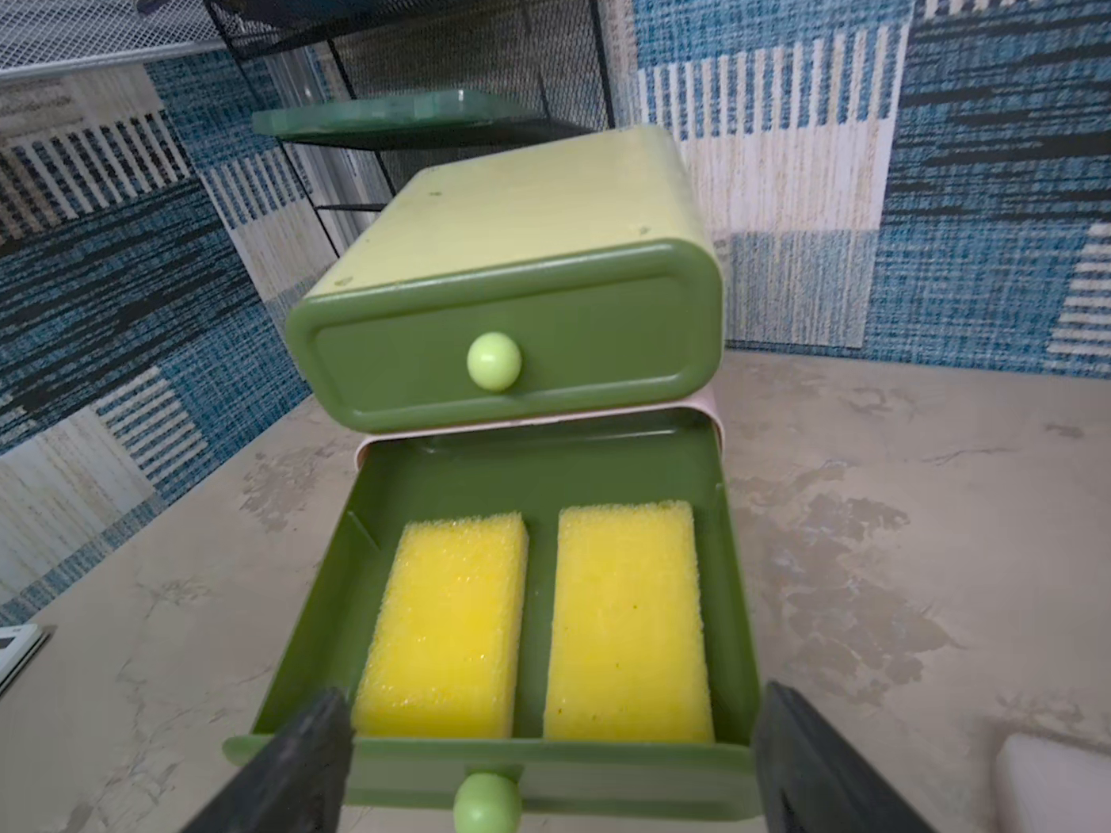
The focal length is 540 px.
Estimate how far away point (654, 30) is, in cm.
47.5
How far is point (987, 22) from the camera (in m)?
0.38
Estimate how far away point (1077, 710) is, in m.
0.26
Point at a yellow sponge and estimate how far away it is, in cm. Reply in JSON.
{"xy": [440, 669], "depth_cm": 24.4}
